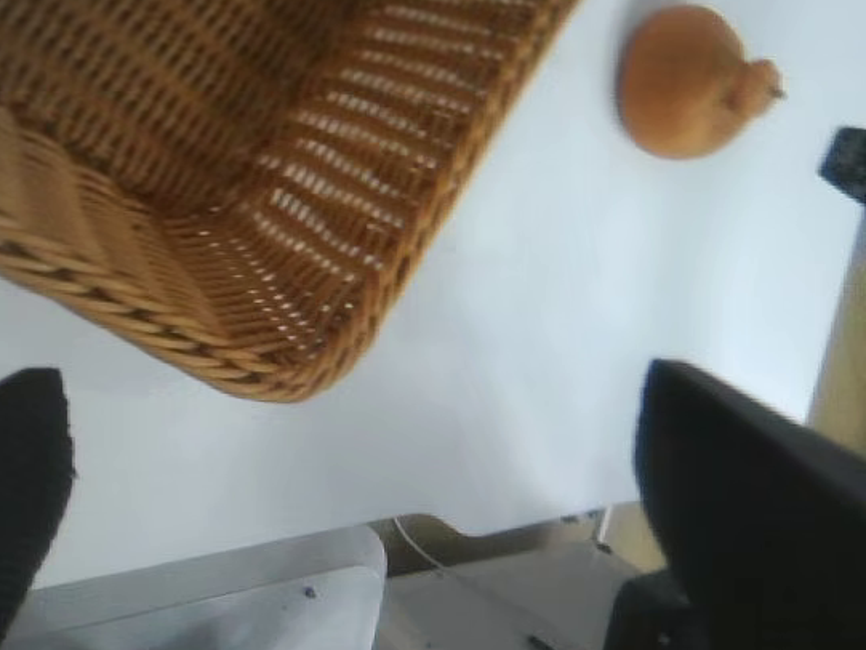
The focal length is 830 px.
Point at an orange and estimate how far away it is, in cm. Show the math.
Location: (689, 82)
Endpoints: (632, 31), (736, 135)
Apparent size = √((736 - 632)² + (135 - 31)²) = 147 px
Actual size ≈ 8.5 cm
Depth = focal length · actual size / apparent size = 830 · 8.5 / 147 = 48.0 cm
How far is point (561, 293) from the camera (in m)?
0.498
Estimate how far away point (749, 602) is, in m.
0.096
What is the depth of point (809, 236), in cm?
66.3
